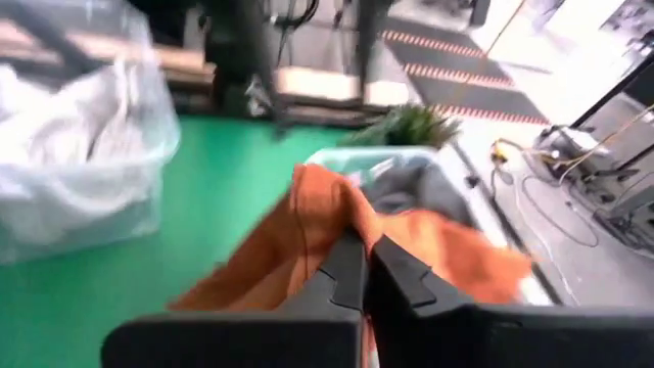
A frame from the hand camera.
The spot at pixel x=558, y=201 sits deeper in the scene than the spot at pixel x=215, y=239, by 190.4 cm.
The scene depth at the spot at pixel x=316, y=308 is 5.9 cm.
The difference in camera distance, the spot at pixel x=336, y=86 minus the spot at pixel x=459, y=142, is -167.5 cm.
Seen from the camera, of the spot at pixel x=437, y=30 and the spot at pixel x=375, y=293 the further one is the spot at pixel x=437, y=30.
